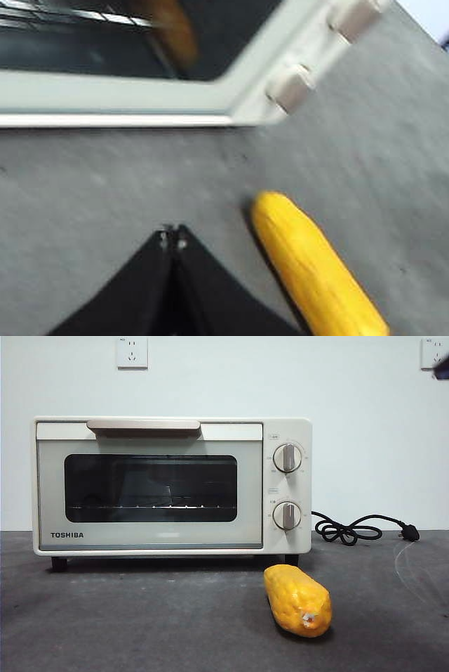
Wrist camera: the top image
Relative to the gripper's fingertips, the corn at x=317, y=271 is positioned 9.2 centimeters right, 14.8 centimeters down and 21.6 centimeters forward.
